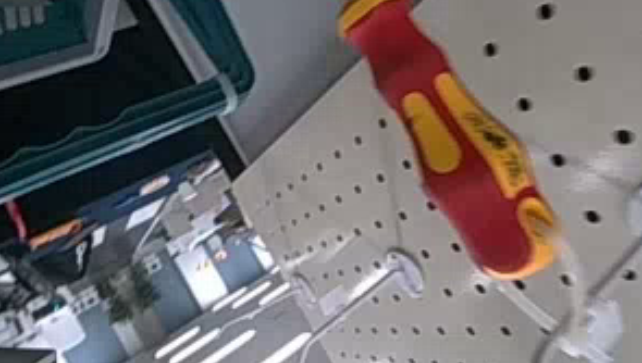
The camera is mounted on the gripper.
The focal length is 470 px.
### Compute the norm of the vector from pixel (x=545, y=246) to pixel (x=114, y=316). Report lengths in centimetres.
The distance from pixel (x=545, y=246) to pixel (x=114, y=316) is 659.5 cm.

### Which is the more distant of pixel (x=614, y=142) and pixel (x=545, y=246)?
Between pixel (x=614, y=142) and pixel (x=545, y=246), the object deeper in the scene is pixel (x=614, y=142).

### Tell me how far into the scene pixel (x=114, y=316) sits, measured from the camera. Report lengths in centimetres.
The camera sees pixel (x=114, y=316) at a depth of 588.7 cm.

### What's the range from the camera to pixel (x=344, y=105) (centimetres)?
Looking through the camera, pixel (x=344, y=105) is about 31.0 cm away.

### what is distance between pixel (x=179, y=307) and pixel (x=344, y=105)
Report lengths in centimetres.
The estimated distance from pixel (x=344, y=105) to pixel (x=179, y=307) is 648.5 cm.

### is pixel (x=484, y=155) behind pixel (x=312, y=153) depth-wise
Reply YES or NO.
NO

### Report the depth value at pixel (x=179, y=307). Report lengths in centimetres.
Seen from the camera, pixel (x=179, y=307) lies at a depth of 624.5 cm.

### Please give distance of pixel (x=484, y=155) from pixel (x=312, y=153). Report lengths in centimetres.
A string stretched from pixel (x=484, y=155) to pixel (x=312, y=153) would measure 23.5 cm.

